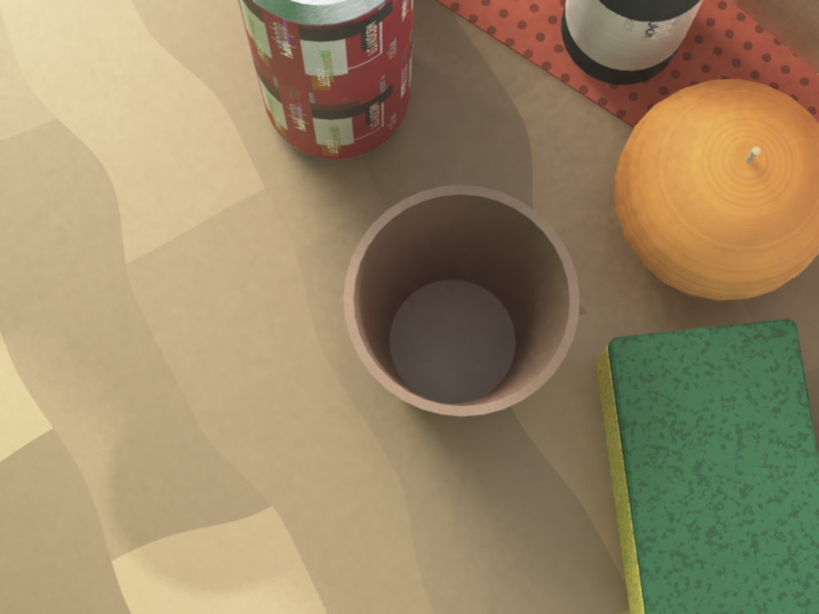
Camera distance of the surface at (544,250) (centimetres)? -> About 47cm.
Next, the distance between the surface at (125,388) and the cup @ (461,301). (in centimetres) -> About 12cm.
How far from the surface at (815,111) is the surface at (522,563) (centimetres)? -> About 19cm.
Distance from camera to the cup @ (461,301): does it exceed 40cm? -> Yes.
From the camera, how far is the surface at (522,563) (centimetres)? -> About 51cm.
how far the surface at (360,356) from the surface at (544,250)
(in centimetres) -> About 7cm.
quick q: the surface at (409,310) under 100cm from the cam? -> Yes.
